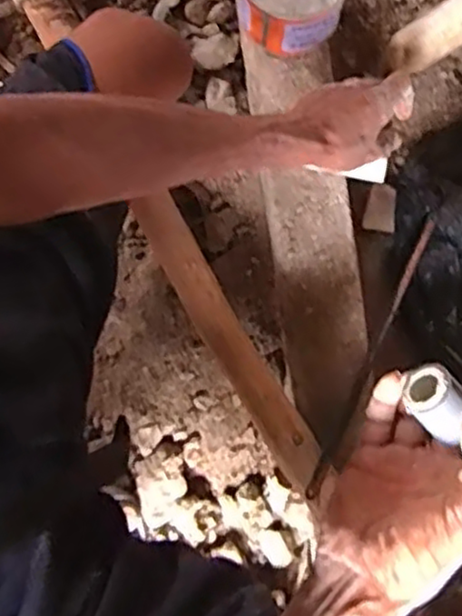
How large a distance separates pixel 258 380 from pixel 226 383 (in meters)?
0.077

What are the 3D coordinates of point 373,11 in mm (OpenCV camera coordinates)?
(156, -322, 692)

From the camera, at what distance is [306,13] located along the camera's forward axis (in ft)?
1.805

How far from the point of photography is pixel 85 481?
472 mm

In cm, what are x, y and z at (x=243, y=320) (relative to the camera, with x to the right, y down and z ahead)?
(1.4, 0.9, 68.9)

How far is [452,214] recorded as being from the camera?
65.7 centimetres

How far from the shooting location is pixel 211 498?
699 mm

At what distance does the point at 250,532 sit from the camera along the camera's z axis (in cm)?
68.8

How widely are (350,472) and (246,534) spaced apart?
0.252m

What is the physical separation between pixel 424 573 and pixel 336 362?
259 mm

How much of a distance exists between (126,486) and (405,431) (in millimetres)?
321

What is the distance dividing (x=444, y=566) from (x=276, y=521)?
0.299 m

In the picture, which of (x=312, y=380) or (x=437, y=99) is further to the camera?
(x=437, y=99)

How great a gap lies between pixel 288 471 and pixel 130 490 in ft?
0.571

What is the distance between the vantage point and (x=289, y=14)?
549mm

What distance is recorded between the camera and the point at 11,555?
1.419 feet

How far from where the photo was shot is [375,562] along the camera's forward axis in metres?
0.409

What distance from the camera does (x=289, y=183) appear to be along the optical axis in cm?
63.6

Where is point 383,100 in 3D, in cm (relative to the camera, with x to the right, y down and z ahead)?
(12.8, -17.4, 54.5)
